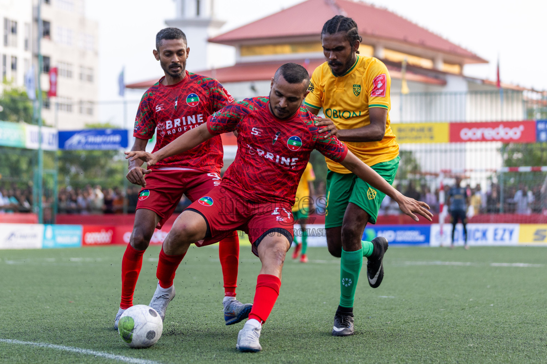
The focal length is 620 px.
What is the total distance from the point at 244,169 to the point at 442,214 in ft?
47.6

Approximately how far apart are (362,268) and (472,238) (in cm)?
891

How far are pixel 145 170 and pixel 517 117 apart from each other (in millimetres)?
20649

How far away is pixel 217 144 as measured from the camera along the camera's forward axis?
5383mm

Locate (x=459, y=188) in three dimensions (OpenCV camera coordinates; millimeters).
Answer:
(4985, 167, 16469)

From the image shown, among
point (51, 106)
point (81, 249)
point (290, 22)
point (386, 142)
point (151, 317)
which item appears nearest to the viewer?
point (151, 317)

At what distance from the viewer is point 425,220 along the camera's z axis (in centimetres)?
1984

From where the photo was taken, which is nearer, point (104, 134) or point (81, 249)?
point (81, 249)

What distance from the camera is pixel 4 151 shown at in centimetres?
2041

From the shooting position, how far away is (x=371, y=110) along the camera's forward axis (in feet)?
15.4

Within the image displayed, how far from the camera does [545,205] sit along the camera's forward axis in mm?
19203

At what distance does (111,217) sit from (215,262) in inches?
404

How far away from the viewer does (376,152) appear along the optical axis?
4895mm

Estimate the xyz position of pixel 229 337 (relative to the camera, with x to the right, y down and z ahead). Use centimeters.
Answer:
(-32, 112, 445)

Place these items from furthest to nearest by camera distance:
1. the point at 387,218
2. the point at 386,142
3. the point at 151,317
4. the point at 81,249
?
the point at 387,218, the point at 81,249, the point at 386,142, the point at 151,317

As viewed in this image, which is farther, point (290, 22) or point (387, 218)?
point (290, 22)

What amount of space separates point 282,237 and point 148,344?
1.13 meters

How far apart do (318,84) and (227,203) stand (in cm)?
135

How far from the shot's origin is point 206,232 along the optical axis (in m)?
4.26

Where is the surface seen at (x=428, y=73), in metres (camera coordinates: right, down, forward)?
(10.39, -7.31, 41.25)

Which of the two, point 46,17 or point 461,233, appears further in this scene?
point 46,17

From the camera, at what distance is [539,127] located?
19.1 m

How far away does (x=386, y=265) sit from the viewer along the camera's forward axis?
11609mm
